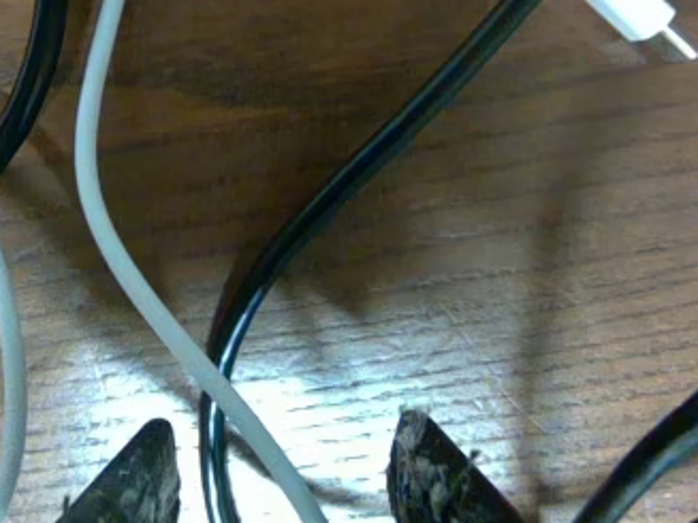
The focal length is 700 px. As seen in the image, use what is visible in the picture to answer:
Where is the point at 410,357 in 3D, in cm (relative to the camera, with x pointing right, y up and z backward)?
(1.1, -1.7, -12.5)

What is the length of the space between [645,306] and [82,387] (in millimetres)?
101

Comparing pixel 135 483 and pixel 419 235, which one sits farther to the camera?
pixel 419 235

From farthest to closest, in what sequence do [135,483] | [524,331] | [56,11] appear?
[524,331]
[56,11]
[135,483]

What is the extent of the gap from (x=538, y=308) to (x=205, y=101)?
2.65 inches

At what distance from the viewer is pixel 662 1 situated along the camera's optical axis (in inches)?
4.31

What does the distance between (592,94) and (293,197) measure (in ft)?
0.170

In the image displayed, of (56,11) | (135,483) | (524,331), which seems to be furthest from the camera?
(524,331)

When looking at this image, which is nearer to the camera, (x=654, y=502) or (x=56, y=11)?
(x=56, y=11)

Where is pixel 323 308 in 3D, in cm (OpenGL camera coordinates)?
(-0.5, -0.8, -12.2)

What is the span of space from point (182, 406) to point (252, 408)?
0.013 m

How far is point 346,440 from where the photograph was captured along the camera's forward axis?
0.419 feet

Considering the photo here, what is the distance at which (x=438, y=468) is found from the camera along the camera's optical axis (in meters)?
0.083

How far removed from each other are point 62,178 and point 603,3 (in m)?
0.092

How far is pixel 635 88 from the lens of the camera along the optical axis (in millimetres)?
118

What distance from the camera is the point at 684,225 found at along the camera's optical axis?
123mm

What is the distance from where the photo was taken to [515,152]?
118mm

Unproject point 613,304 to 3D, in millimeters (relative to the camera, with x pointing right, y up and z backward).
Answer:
(45, -7, -126)

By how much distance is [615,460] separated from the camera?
13.2 centimetres

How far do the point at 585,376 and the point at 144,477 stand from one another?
8.2 centimetres

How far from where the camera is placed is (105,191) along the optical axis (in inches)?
4.50

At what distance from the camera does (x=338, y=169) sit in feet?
0.378
